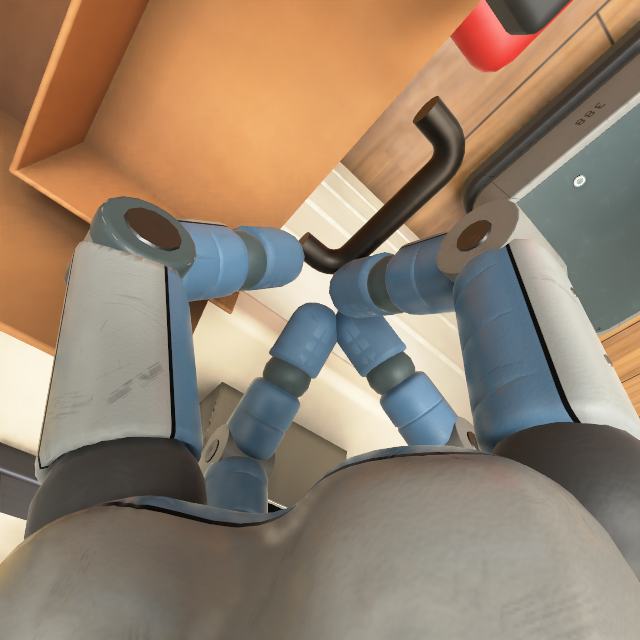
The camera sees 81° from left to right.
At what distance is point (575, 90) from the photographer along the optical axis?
0.723m

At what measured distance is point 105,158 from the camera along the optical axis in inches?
5.79

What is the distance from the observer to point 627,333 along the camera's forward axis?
1198 mm

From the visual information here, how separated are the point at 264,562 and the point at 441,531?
18 mm

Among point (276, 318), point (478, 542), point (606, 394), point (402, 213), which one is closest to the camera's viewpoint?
point (478, 542)

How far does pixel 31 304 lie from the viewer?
0.346ft

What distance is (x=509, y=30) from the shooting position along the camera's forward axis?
0.289 metres

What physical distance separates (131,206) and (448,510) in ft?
0.271

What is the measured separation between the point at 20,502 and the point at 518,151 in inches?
37.26

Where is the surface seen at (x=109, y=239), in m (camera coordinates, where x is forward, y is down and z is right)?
(0.073, -0.016, -0.041)

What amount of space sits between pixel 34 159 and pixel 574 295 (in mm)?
153

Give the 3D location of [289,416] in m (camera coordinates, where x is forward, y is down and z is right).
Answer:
(0.139, 0.036, -0.011)

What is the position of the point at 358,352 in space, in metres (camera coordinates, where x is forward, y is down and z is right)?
(0.142, 0.012, 0.015)

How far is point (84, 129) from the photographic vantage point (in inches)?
5.40

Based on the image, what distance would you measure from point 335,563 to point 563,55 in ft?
3.450

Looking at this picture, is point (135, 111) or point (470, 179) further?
point (470, 179)

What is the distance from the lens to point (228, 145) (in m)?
0.144

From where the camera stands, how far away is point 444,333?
53.7 centimetres

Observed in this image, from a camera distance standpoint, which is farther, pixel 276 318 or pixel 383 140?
pixel 383 140

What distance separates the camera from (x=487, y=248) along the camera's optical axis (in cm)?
7.9

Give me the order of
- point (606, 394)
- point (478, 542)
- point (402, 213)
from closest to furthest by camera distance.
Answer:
point (478, 542), point (606, 394), point (402, 213)

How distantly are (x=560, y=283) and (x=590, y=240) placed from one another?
848mm
